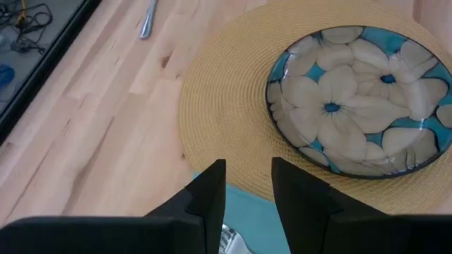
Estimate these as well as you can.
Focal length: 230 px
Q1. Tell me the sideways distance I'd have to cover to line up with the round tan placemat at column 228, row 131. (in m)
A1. 0.01 metres left or so.

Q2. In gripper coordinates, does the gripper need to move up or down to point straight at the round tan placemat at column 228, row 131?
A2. Move down.

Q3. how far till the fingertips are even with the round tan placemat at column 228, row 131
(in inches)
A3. About 8 inches along the axis.

